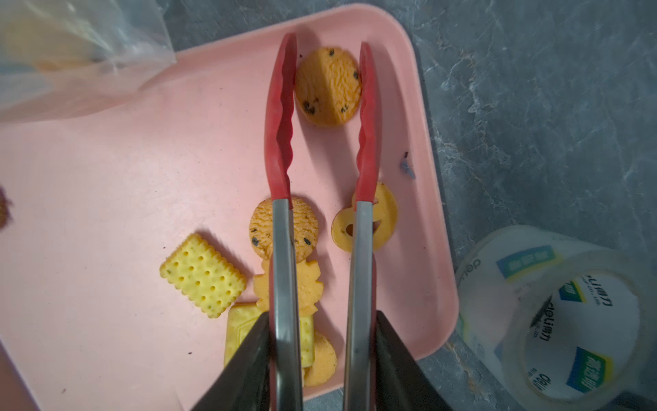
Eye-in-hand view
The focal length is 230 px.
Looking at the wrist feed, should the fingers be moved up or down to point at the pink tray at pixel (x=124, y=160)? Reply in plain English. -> In the gripper's camera frame, the direction toward the pink tray at pixel (x=124, y=160) is up.
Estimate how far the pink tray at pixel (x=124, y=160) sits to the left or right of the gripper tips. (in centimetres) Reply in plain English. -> The lateral move that lines the hand up with the pink tray at pixel (x=124, y=160) is 12.2 cm left.
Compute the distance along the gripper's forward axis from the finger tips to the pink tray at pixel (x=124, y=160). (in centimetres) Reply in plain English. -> Depth-wise, along the approach, the pink tray at pixel (x=124, y=160) lies in front of the fingers by 7.1 cm.
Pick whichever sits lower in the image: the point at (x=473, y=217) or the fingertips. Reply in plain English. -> In the image, the fingertips appear lower than the point at (x=473, y=217).
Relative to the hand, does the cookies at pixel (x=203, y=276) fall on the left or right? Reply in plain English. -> Horizontally, the cookies at pixel (x=203, y=276) is offset from the gripper to the left.
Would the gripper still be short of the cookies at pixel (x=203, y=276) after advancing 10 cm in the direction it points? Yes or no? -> No
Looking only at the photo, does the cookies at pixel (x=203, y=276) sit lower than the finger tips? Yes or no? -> No.
